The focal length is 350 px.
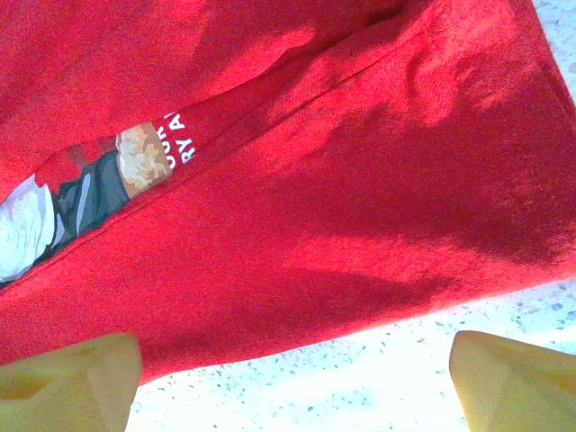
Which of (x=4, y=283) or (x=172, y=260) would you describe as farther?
(x=4, y=283)

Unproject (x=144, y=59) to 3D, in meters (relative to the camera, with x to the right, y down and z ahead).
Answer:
(-0.065, -0.072, 0.158)

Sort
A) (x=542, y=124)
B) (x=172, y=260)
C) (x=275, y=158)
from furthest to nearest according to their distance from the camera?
(x=172, y=260)
(x=275, y=158)
(x=542, y=124)

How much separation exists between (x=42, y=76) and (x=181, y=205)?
117 millimetres

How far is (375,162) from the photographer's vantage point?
13.5 cm

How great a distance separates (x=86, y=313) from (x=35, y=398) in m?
0.172

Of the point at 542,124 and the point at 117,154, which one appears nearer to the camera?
the point at 542,124

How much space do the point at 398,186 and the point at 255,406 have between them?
0.128 metres

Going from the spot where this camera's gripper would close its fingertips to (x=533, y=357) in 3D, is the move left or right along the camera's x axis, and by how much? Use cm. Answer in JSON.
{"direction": "right", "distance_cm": 5.0}

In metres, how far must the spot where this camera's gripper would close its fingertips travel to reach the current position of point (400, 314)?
0.063

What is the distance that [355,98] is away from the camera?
0.134 meters

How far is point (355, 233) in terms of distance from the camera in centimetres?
14.2

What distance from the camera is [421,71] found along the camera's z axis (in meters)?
0.124

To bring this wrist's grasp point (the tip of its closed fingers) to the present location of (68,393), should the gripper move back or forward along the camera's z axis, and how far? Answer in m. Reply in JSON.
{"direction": "back", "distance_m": 0.027}

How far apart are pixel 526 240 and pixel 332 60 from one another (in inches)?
3.71

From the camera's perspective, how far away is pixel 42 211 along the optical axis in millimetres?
217

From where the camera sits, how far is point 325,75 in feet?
0.449

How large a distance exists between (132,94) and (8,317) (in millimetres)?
188

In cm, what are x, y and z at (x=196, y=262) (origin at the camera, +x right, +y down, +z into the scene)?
(-4.6, 2.1, 17.6)

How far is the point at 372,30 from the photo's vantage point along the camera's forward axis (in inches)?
4.87

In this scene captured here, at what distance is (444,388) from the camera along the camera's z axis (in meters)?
0.138

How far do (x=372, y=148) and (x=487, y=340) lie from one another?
0.079 metres

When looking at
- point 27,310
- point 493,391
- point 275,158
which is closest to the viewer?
point 493,391

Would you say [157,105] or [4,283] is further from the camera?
[4,283]

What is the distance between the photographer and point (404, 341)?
0.466ft

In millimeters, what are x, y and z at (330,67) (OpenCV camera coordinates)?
(16, -58, 135)

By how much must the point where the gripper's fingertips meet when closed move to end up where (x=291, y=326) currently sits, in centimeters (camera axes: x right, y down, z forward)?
(-0.1, 1.4, 6.7)
